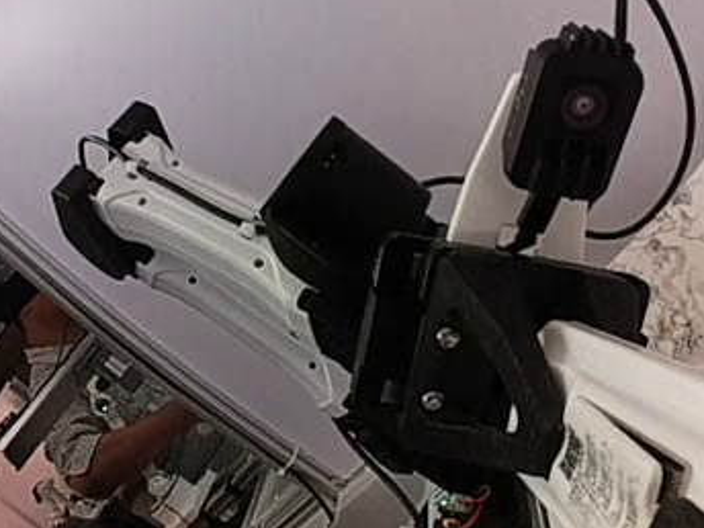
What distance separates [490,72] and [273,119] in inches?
8.95

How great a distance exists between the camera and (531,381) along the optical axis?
0.564 ft

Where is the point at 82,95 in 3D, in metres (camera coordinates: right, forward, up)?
(-0.299, 0.728, 0.182)

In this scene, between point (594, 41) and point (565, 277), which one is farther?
point (565, 277)

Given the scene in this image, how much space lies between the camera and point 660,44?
64.4cm

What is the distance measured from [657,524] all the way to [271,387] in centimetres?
75.4

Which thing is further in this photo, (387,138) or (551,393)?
(387,138)

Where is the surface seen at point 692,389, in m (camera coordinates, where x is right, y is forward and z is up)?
(0.062, 0.118, -0.024)

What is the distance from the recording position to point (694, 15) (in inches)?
24.90

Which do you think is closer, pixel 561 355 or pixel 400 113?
pixel 561 355

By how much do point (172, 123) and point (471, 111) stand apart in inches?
12.38

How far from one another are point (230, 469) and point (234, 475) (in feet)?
0.091

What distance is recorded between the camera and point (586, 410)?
14.8 centimetres

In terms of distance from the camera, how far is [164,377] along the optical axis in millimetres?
823

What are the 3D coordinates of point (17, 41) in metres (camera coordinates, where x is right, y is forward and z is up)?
(-0.383, 0.714, 0.245)

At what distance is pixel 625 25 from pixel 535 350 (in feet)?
1.747

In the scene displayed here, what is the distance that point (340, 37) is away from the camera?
26.82 inches

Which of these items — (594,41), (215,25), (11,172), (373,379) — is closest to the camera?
(594,41)

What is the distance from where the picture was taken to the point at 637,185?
0.697 m

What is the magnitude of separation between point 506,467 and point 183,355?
0.696 metres

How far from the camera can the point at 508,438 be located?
17.6 cm

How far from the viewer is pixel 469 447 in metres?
0.196

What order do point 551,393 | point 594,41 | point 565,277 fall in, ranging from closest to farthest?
point 551,393
point 594,41
point 565,277
